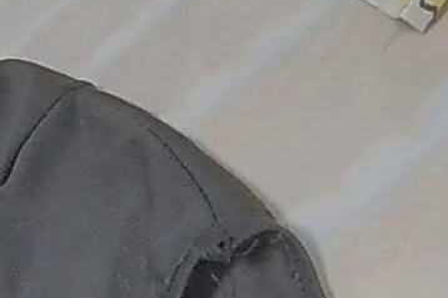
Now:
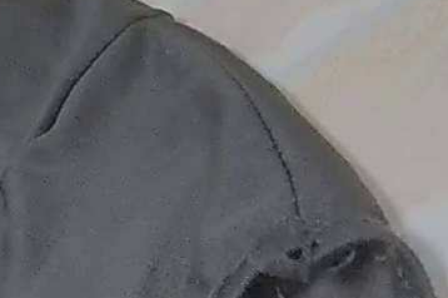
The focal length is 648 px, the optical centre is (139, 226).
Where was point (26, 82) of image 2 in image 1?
out of view
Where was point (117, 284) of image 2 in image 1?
[87, 291]
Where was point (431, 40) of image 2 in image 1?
[290, 94]
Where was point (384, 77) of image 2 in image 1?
[261, 122]
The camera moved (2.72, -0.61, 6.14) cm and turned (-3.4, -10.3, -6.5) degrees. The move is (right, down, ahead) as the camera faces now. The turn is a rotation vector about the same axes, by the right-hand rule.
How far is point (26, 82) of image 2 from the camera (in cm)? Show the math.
Match in image 1: out of view, so can't triangulate
Estimated depth ≈ 24.4 cm
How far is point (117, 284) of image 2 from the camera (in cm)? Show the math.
Match in image 1: (87, 291)
Lens distortion: small
Without the rotation = (87, 291) rotated by (3.4, 10.3, 6.5) degrees = (199, 253)
Shift in x = 199 - 117 = 82 px
Pixels from centre = 199 - 139 = 60 px
Depth = (focal length * move right - pixels from centre * move ahead) / shift = (648 * 2.72 - 60 * 6.14) / 82 = (1762.56 - 368.4) / 82 = 1394.16 / 82 = 17.0 cm
